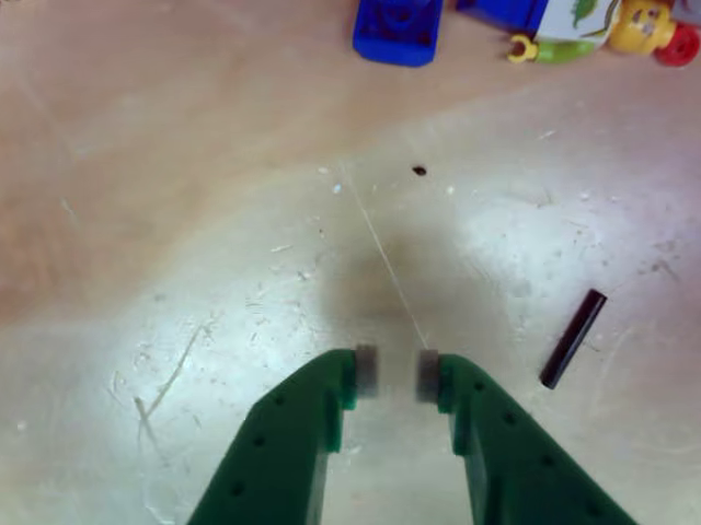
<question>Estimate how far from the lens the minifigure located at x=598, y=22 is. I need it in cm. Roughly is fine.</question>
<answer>about 12 cm</answer>
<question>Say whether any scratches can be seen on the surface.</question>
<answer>Yes, the surface has several scratches.</answer>
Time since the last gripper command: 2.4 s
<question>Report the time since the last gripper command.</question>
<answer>2.4 s</answer>
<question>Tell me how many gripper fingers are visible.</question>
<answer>Two</answer>
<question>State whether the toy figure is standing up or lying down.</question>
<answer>The toy figure is lying down.</answer>
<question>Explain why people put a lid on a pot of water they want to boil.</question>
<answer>A lid keeps the heat in, so the water boils sooner.</answer>
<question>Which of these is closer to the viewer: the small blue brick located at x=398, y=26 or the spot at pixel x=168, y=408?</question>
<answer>the small blue brick located at x=398, y=26</answer>
